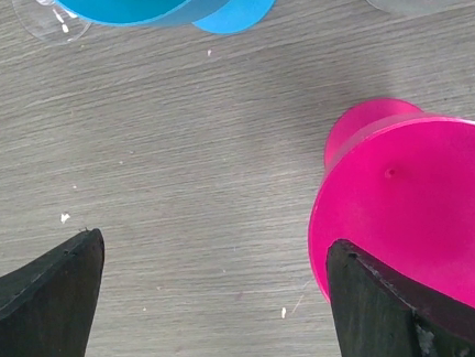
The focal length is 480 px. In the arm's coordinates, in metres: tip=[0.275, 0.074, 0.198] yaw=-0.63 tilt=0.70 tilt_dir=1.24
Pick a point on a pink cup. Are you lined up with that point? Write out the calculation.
Pink cup: pixel (444, 211)
Where the gripper would land if lowered vertically: (283, 158)
Gap right in the image ≈ 0.074 m
Gap up in the image ≈ 0.007 m (as if seen from straight overhead; perspective puts the point's pixel below the landing spot)
Image right, in the arm's axes = (cos(yaw), sin(yaw)) = (cos(-0.63), sin(-0.63)) = (0.808, -0.589)
Image up, in the arm's axes = (-sin(yaw), cos(yaw)) = (0.589, 0.808)
Move = gap right × image right + gap up × image up = 0.074 × (0.808, -0.589) + 0.007 × (0.589, 0.808) = (0.064, -0.038) m
New position = tip + move = (0.275, 0.074) + (0.064, -0.038) = (0.339, 0.036) m
Distance to move = √(0.064² + (-0.038)²) = 0.074 m
Lined up (within 0.02 m)? 0.074 ≥ 0.02, so no
